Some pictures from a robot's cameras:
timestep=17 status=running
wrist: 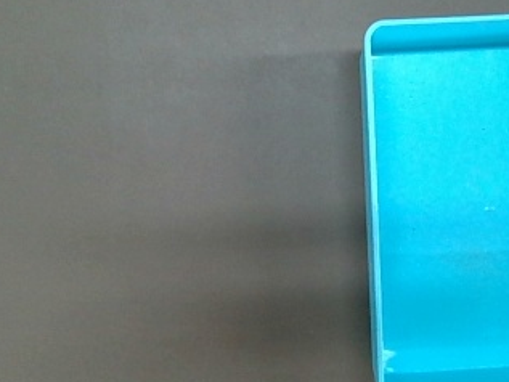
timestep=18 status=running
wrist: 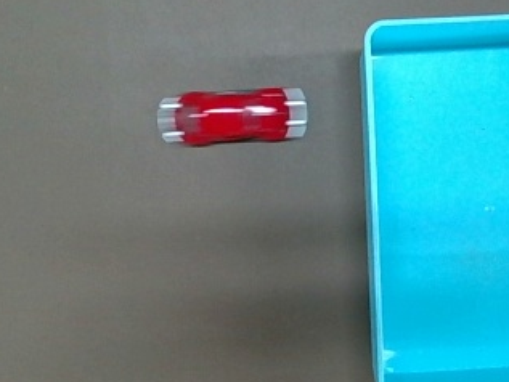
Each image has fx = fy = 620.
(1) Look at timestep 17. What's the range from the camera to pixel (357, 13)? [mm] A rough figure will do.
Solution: around 543 mm
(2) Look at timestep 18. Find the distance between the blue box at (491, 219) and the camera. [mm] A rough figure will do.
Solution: around 557 mm
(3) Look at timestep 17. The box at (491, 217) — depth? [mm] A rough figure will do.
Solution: around 557 mm
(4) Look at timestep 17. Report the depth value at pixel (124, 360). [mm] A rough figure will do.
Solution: around 589 mm
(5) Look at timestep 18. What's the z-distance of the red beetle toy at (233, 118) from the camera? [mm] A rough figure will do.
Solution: around 512 mm
